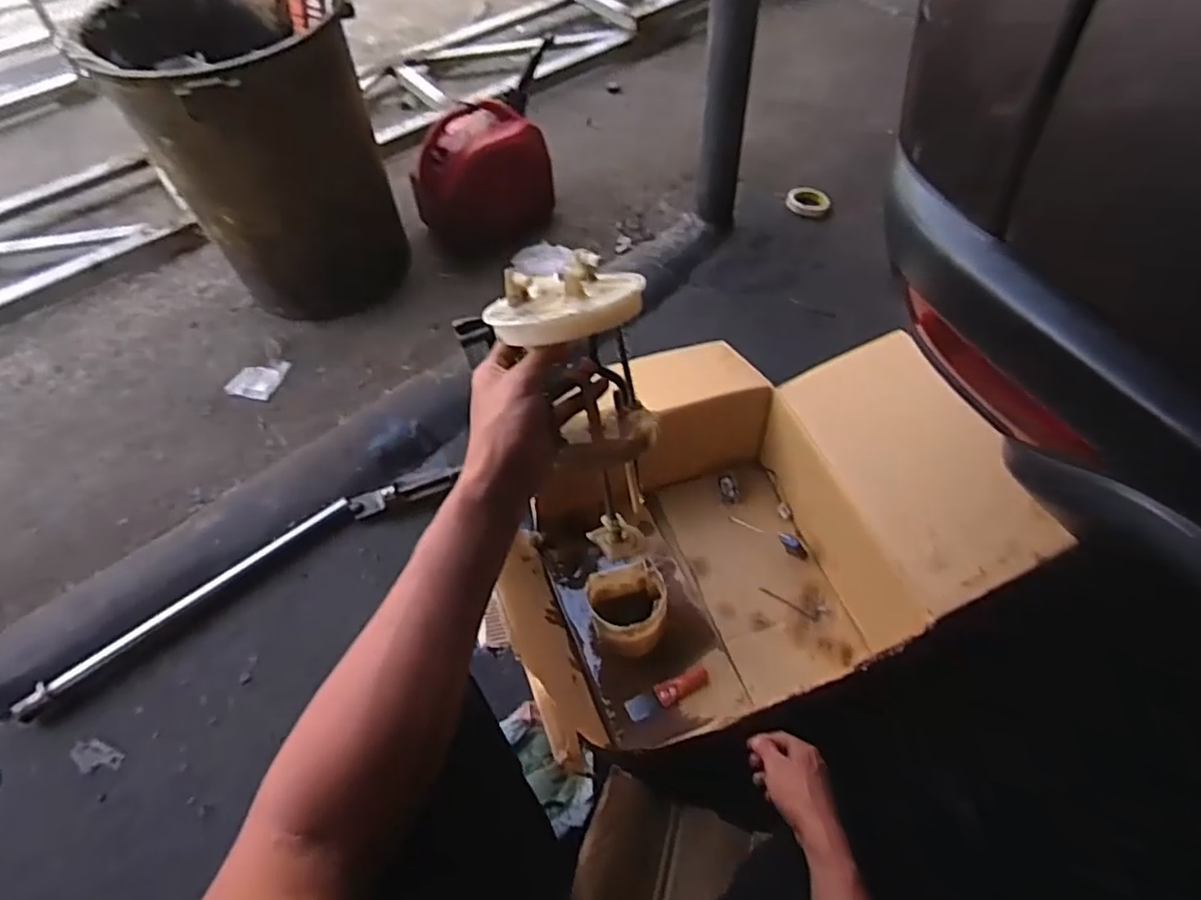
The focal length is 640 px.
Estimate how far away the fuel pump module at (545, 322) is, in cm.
53.9
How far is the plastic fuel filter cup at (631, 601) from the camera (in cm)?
92.2
